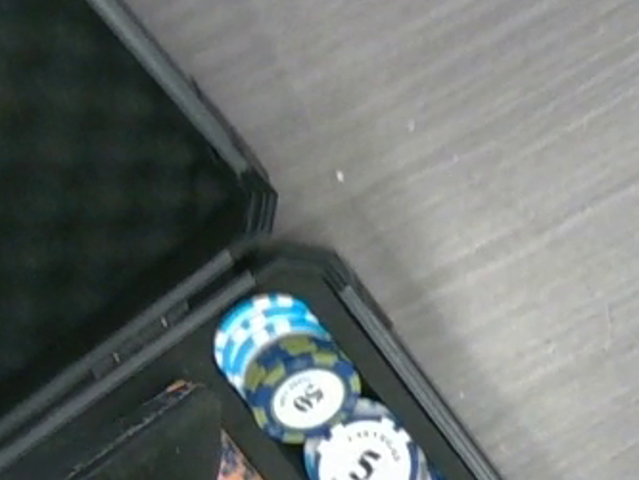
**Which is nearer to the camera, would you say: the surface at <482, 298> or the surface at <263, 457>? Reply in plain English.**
The surface at <263, 457>, by the look of it.

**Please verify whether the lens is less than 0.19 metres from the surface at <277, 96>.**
No.

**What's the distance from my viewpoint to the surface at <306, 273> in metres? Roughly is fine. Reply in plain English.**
Depth: 0.31 metres.

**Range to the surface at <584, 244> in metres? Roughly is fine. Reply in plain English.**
Looks like 0.35 metres.

